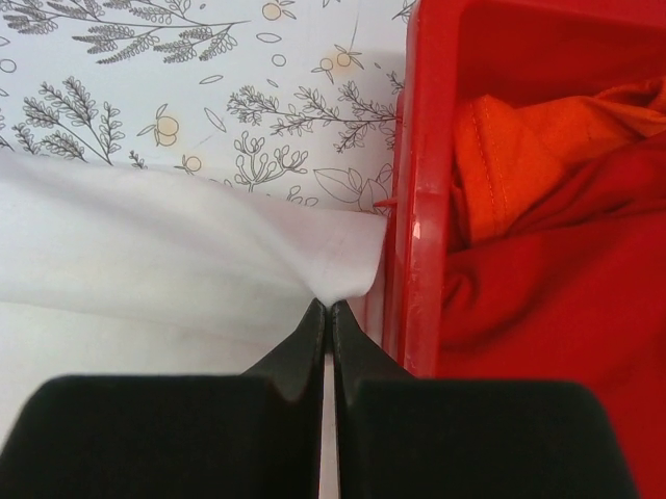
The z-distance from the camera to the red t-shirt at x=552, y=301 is 15.7 centimeters.
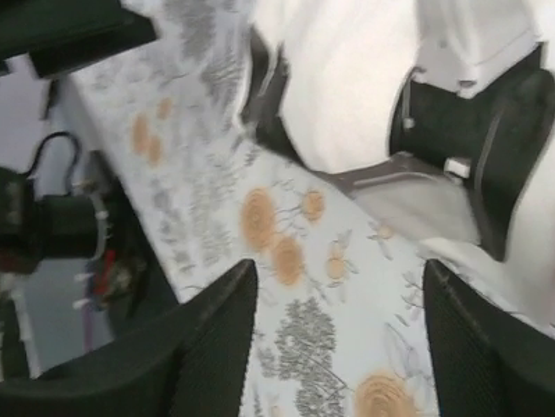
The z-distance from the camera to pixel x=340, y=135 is 22.5 centimeters.
